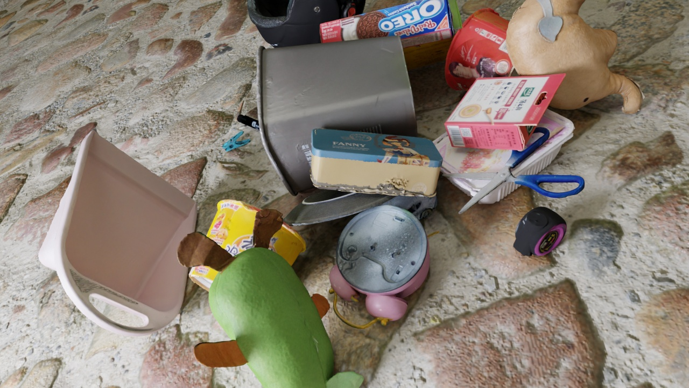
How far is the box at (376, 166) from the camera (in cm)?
65.3
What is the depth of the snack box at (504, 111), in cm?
66.1
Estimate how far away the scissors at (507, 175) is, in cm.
62.1
